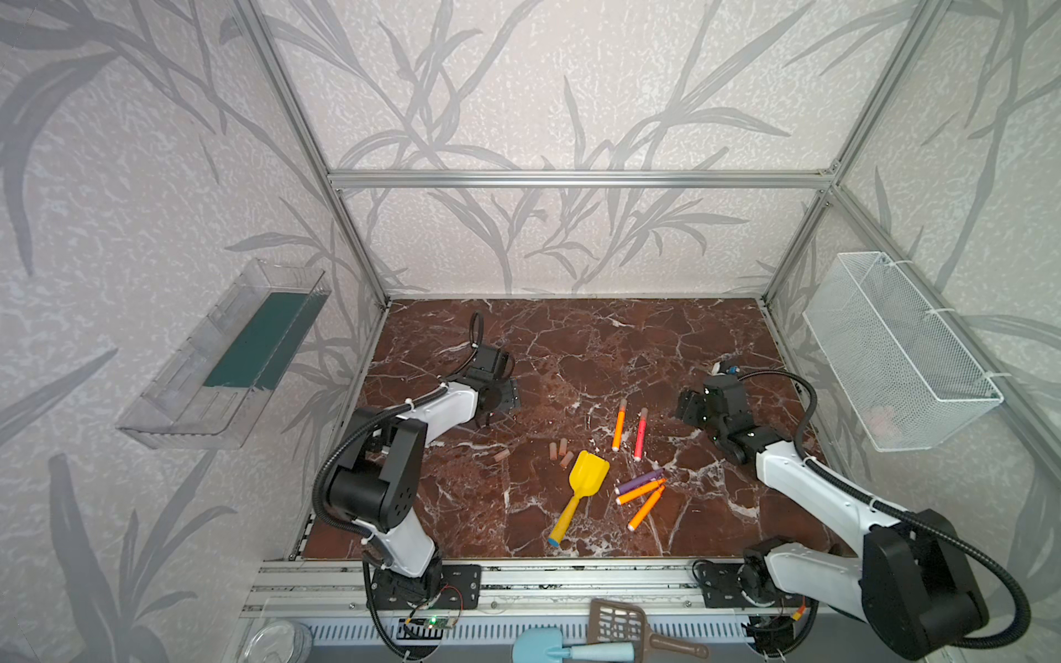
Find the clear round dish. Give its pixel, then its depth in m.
(276, 635), 0.661 m
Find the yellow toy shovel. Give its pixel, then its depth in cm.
(588, 474), 88.2 cm
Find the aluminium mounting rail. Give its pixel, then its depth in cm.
(505, 585), 76.8 cm
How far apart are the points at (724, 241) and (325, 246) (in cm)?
104.7
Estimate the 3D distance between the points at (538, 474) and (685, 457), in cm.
33.3
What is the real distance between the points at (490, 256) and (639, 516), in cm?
77.4
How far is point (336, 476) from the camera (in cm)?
48.3
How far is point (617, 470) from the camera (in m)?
0.900
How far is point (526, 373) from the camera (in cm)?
106.7
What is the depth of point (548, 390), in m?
1.031
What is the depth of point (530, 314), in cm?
119.8
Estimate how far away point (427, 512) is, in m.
0.845
